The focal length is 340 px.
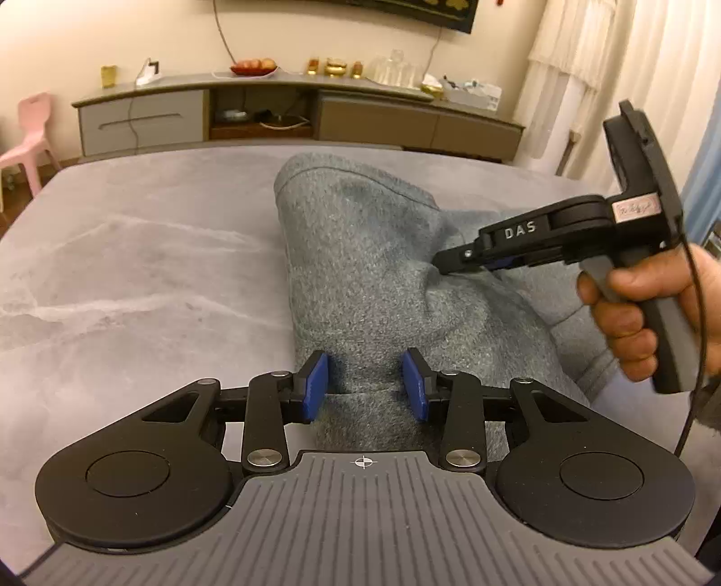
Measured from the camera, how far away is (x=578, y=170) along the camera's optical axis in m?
1.832

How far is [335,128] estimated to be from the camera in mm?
1396

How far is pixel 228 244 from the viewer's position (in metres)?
0.291

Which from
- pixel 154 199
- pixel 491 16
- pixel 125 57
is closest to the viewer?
pixel 154 199

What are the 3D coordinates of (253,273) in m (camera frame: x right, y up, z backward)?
(-0.096, 0.011, -0.270)

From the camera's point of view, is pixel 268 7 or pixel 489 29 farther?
pixel 489 29

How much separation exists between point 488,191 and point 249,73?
1359 mm

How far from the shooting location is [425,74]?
5.345ft

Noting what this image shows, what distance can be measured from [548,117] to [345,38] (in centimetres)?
124.5

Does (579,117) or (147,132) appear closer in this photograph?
(147,132)

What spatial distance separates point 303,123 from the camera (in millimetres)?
1432

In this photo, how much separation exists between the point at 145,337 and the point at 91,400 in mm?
63

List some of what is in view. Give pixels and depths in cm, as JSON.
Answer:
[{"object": "grey bench", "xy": [135, 253], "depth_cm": 26.1}]

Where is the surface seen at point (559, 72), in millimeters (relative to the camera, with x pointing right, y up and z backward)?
(1112, 1253, -1447)

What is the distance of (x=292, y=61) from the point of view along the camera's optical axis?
4.673 ft

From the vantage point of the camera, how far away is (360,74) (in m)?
1.553

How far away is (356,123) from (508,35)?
4.162 ft

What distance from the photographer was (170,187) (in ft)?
1.178
